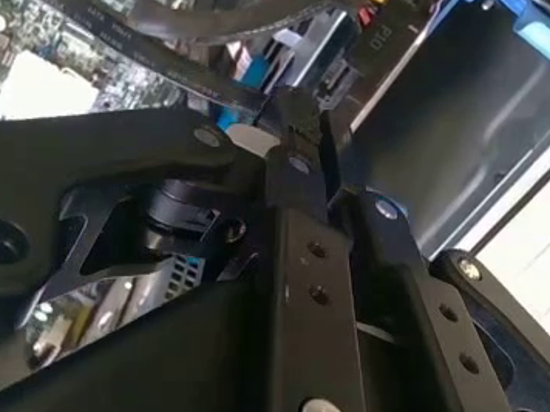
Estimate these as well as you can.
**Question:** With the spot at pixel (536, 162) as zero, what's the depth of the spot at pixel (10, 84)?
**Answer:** That's about 5.5 inches.

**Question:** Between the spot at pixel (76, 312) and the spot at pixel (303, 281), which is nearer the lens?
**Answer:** It looks like the spot at pixel (303, 281) is nearer.

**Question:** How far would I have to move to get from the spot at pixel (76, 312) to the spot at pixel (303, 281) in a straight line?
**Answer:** It's about 13.6 inches.

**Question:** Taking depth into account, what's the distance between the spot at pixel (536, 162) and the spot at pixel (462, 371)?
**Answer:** Somewhere around 4.4 inches.

